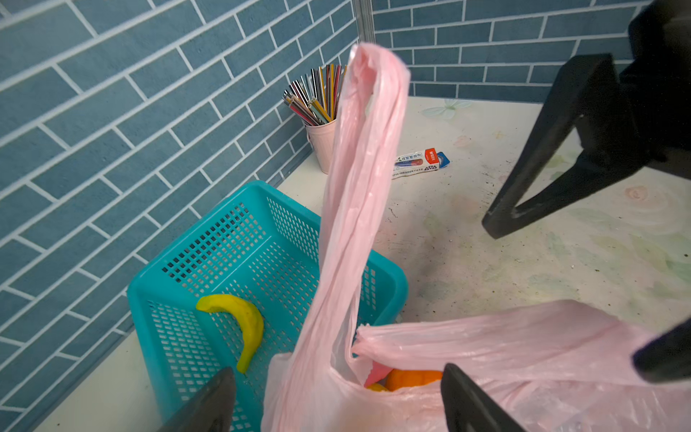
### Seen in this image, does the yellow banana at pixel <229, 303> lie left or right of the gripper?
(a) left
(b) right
(a) left

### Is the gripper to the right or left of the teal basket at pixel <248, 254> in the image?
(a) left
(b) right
(b) right

